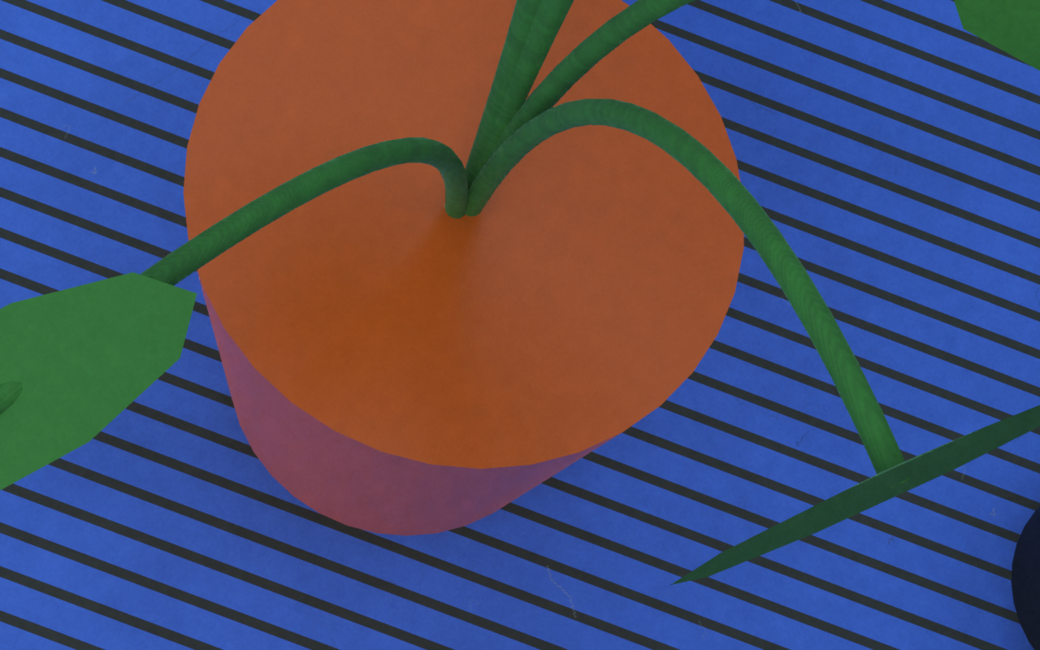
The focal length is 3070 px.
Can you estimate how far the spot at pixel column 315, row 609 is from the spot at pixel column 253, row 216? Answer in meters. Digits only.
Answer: 0.178
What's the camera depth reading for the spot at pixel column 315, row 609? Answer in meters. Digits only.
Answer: 0.595
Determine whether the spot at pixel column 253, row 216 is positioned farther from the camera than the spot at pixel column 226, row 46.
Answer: No
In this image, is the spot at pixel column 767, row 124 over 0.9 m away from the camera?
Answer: No
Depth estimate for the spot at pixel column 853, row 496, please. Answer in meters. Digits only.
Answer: 0.383
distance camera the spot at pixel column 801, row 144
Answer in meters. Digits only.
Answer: 0.649
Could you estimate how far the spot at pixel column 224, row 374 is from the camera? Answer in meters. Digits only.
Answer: 0.609
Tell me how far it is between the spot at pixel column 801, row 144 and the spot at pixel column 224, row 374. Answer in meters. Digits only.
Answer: 0.134
